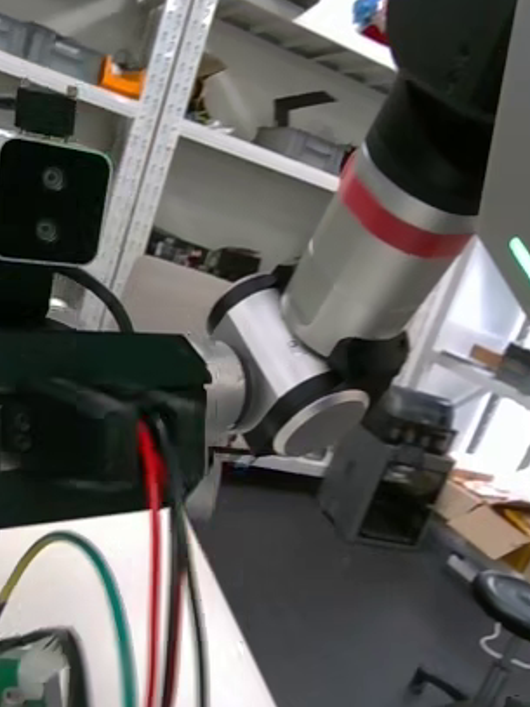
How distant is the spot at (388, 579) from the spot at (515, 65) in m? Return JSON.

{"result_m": 2.76}

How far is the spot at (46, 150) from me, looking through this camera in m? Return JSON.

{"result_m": 0.25}

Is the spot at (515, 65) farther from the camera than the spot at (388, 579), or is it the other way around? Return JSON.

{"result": "spot at (388, 579)"}

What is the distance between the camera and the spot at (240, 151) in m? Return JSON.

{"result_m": 2.75}

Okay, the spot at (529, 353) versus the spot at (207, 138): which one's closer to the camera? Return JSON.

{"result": "spot at (207, 138)"}

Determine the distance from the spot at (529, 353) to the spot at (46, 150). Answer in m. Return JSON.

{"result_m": 3.21}

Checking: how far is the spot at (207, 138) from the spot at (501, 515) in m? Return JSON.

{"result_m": 2.00}

